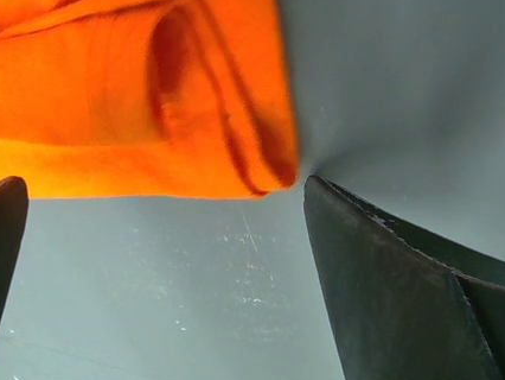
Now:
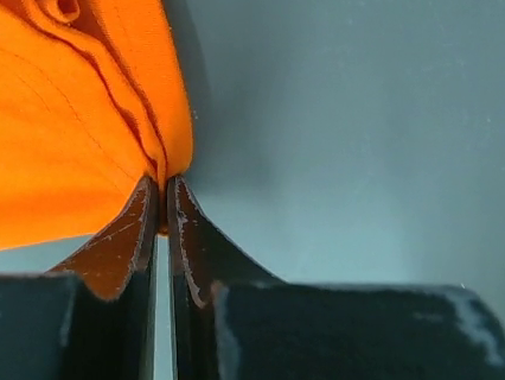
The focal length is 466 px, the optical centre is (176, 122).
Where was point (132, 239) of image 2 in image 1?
on the gripper
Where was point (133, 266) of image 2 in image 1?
on the gripper
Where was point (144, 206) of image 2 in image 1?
on the gripper
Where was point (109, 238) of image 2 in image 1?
on the gripper
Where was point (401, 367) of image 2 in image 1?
on the gripper
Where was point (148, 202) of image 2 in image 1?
on the gripper
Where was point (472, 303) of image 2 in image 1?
on the gripper
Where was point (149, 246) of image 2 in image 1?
on the gripper
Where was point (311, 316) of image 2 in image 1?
on the gripper
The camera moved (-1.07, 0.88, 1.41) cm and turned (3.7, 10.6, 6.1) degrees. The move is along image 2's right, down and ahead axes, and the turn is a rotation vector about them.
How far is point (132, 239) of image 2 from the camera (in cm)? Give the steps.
Same point in image 1: it moves with the camera, so can't triangulate
Estimated depth ≈ 9.3 cm
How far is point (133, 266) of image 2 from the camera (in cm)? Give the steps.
Same point in image 1: it moves with the camera, so can't triangulate
Estimated depth ≈ 8.0 cm
